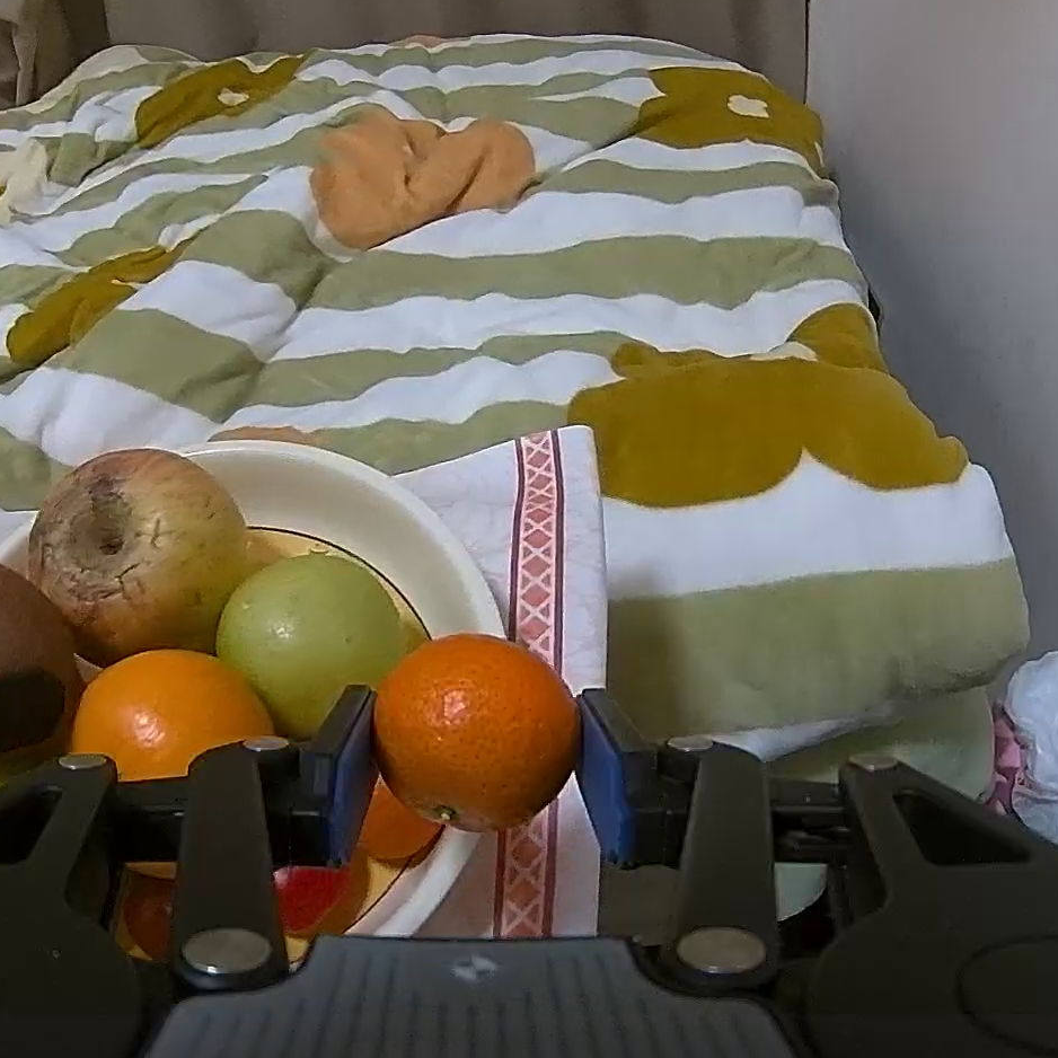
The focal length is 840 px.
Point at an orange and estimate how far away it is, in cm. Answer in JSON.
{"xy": [474, 728], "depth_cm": 12.5}
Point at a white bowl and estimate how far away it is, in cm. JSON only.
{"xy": [287, 488], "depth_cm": 29.0}
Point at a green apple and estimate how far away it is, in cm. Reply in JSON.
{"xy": [311, 625], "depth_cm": 22.0}
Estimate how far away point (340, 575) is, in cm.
23.2
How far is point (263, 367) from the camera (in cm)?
66.4
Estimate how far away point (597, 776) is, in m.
0.118
